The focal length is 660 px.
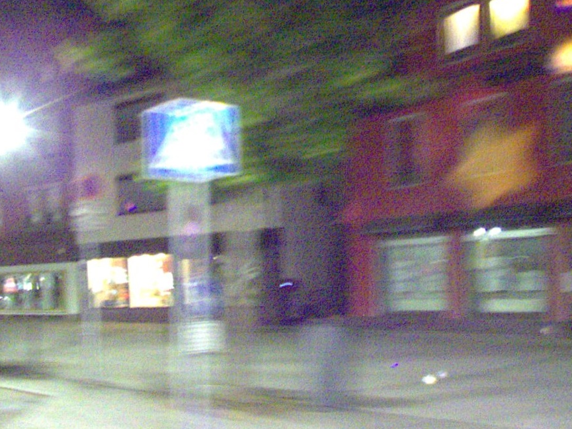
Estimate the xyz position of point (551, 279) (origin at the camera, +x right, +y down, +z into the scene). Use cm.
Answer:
(622, 152, 1569)

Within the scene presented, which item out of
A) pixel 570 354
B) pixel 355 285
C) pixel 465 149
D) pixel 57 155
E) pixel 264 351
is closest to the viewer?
pixel 570 354

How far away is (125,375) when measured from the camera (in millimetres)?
10941

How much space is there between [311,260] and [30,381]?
14.1 meters

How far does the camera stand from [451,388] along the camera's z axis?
9527 millimetres

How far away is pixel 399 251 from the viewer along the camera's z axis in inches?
767

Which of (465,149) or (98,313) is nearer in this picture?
(465,149)

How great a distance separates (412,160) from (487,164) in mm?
4960

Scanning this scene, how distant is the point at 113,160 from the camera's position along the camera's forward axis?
25952 mm

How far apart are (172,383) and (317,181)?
3855 millimetres

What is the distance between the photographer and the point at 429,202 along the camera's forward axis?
18.2 m

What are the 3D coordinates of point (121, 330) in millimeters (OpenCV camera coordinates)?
(-5660, 3867, 22232)

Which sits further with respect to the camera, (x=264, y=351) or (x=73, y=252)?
(x=73, y=252)

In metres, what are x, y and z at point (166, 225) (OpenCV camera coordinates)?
(-4.40, 0.38, 24.28)

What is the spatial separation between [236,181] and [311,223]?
1486 centimetres

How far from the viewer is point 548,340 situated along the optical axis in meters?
15.0

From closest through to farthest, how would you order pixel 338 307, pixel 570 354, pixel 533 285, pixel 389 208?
pixel 570 354
pixel 533 285
pixel 389 208
pixel 338 307

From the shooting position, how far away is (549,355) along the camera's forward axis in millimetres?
12748

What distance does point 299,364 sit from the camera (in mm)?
12557

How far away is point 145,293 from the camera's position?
24697 millimetres

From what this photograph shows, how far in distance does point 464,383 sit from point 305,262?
13.3 m

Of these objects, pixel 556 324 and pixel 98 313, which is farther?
pixel 98 313

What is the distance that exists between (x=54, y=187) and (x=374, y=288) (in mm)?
15299
